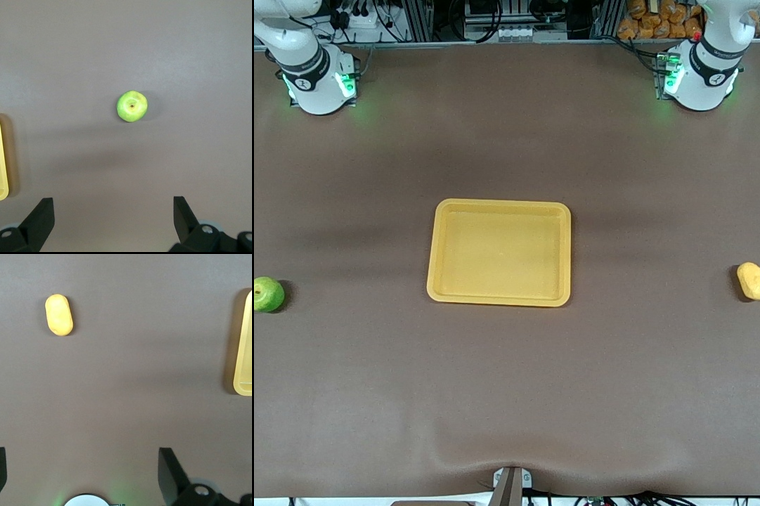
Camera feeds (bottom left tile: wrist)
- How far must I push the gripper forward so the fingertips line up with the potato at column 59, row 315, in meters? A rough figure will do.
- Roughly 0.38 meters
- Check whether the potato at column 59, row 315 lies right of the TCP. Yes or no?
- No
